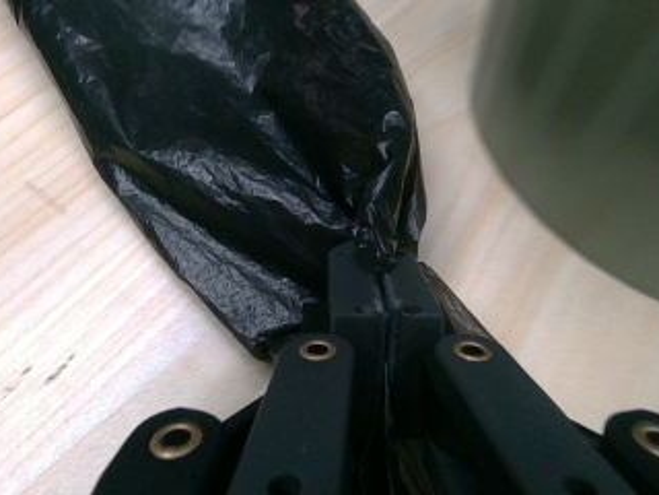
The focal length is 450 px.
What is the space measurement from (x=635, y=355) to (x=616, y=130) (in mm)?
60

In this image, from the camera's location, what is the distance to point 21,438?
104mm

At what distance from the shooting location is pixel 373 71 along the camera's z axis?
4.22 inches

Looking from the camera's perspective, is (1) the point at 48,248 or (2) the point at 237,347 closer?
(2) the point at 237,347

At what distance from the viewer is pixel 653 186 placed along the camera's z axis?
10.1cm

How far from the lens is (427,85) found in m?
0.169

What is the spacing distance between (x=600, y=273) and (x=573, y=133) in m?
0.045

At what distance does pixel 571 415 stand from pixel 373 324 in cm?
7.0

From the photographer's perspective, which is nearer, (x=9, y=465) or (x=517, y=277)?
(x=9, y=465)

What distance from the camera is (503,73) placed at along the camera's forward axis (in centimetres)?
13.1

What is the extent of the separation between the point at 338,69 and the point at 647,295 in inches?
4.21

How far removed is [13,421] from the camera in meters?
0.106

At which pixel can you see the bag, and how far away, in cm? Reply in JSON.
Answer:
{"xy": [252, 155], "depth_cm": 11.0}

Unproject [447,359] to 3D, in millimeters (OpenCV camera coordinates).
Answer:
(18, 17, 68)

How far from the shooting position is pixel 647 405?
4.41 inches

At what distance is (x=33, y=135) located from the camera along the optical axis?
15.2cm

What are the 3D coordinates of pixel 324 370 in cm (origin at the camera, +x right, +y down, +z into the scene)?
(-0.1, 1.8, 6.5)
